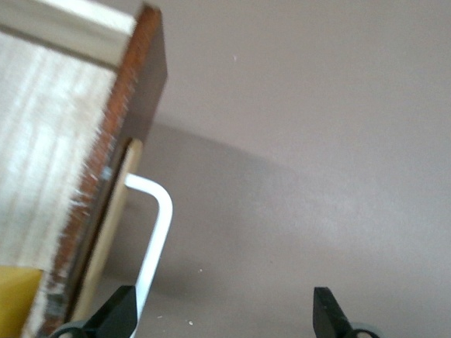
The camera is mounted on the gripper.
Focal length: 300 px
finger alignment to the yellow block - Left 12.3 cm, up 0.7 cm.
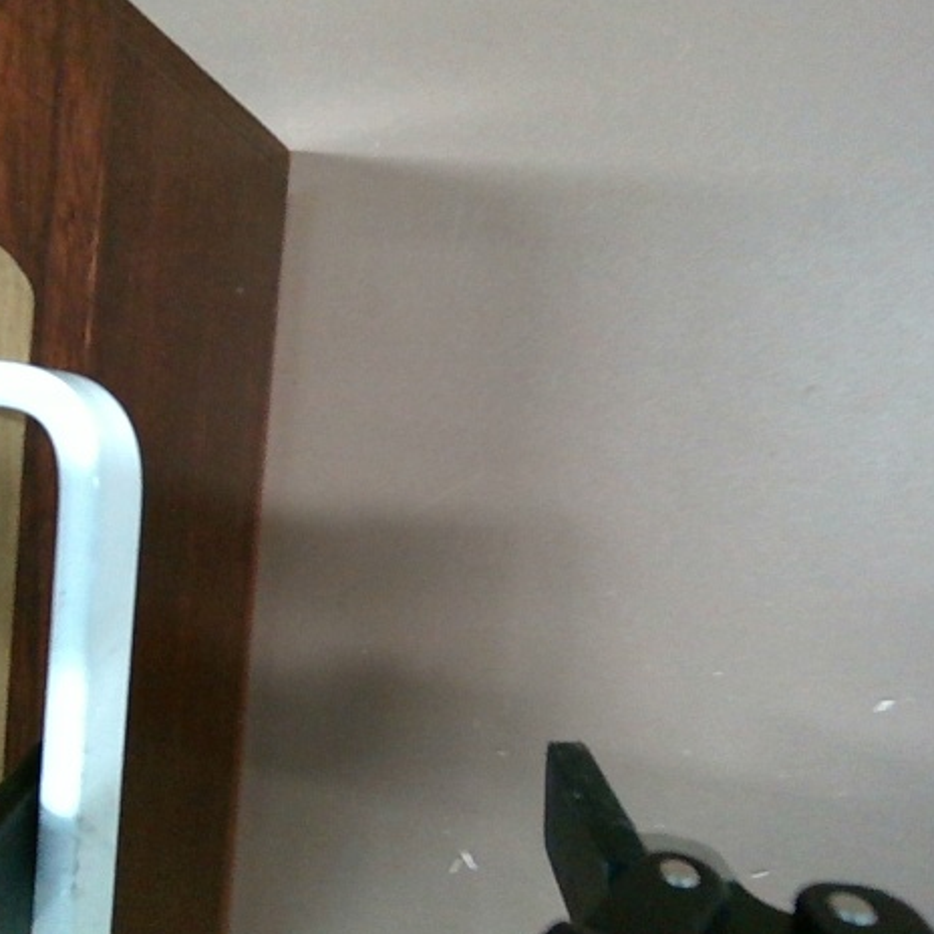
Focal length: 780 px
finger alignment to the handle - Left 3.2 cm, up 7.2 cm.
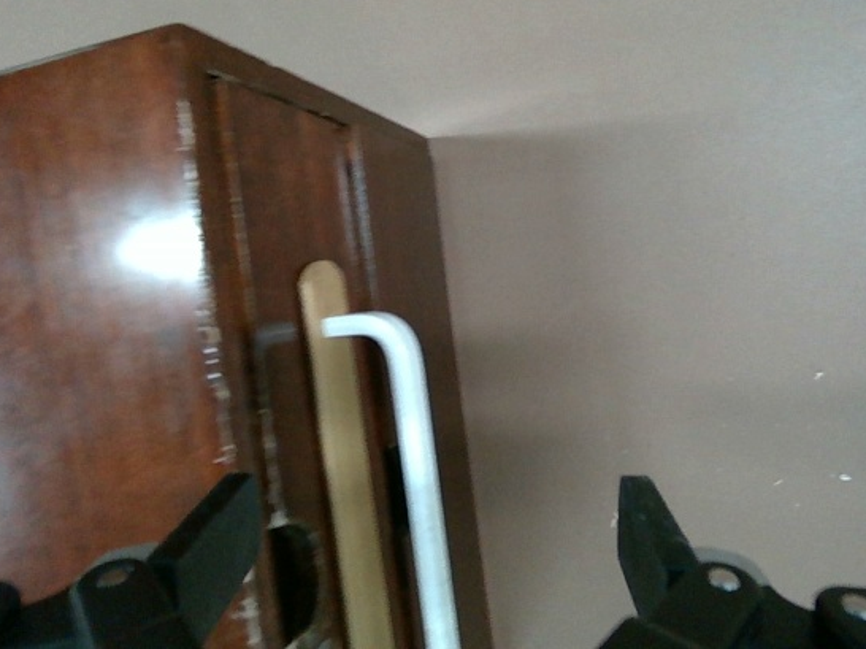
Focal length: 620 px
finger alignment to the handle at (387, 330) - Left 2.0 cm, up 3.9 cm.
